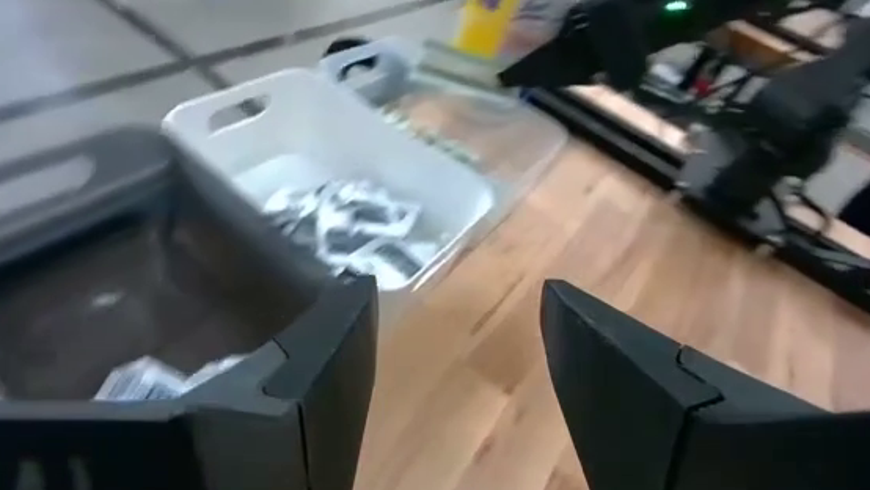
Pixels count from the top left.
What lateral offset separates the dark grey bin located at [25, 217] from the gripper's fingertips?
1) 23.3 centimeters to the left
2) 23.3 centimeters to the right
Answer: 1)
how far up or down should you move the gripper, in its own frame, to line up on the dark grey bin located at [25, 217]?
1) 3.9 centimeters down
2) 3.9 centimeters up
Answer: 1)
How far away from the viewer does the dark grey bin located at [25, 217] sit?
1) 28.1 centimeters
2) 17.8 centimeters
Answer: 1)
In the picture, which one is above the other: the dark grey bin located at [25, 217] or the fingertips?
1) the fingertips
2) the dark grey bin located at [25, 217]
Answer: 2)
